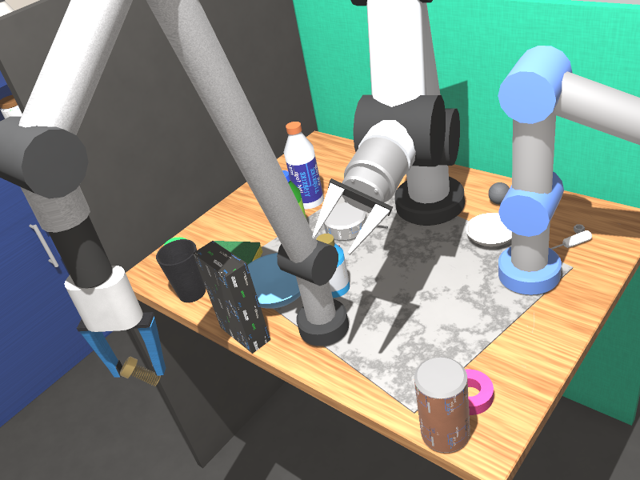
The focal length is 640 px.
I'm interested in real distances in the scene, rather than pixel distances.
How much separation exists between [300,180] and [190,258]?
0.309m

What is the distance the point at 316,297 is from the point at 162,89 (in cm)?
54.0

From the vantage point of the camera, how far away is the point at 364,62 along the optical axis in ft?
4.695

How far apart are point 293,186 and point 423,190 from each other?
0.247 m

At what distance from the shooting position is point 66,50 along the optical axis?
0.579m

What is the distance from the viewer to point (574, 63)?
1.128 metres

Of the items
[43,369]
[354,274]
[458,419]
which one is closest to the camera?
[458,419]

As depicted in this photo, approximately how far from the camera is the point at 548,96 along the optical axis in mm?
834

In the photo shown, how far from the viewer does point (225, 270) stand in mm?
969

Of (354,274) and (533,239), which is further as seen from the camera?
(354,274)

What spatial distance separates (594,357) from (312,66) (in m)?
0.953

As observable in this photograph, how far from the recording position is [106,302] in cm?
68.2

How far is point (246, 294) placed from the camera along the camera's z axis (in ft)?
3.275

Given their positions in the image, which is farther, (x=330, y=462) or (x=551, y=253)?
(x=330, y=462)

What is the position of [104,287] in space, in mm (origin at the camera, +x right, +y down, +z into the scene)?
(-224, 49, 669)

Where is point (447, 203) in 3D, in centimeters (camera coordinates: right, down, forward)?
(24.3, -6.9, 122.9)

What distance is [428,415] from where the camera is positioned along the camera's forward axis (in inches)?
32.16

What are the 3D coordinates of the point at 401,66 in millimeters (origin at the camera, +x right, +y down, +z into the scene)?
(114, -245, 905)

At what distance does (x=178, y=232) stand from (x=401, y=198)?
478 mm

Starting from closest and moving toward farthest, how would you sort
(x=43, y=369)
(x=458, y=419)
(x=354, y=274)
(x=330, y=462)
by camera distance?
(x=458, y=419), (x=354, y=274), (x=330, y=462), (x=43, y=369)

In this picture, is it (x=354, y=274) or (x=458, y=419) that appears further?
(x=354, y=274)

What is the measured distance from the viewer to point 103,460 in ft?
5.711

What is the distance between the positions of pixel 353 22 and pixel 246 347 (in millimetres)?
746
